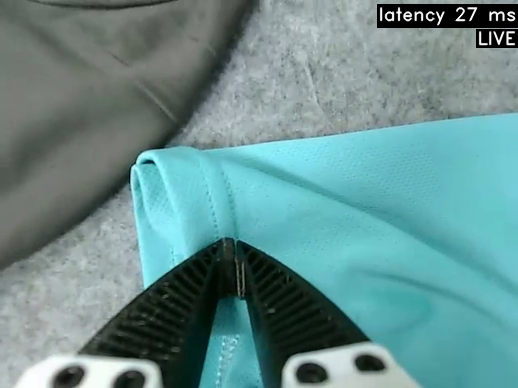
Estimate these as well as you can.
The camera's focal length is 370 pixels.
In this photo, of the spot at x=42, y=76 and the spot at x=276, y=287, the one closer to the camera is the spot at x=276, y=287.
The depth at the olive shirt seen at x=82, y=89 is 144 millimeters.
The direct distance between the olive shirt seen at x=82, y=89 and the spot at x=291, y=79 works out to 81 millimeters.
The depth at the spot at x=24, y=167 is 140 millimeters.
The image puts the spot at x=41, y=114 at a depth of 143 millimeters.
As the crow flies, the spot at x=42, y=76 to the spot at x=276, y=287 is 121 millimeters.
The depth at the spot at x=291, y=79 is 143 millimeters.
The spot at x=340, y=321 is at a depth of 89 millimeters.
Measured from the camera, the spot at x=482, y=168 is 138 millimeters away.
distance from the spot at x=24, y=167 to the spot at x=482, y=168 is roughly 172 millimeters
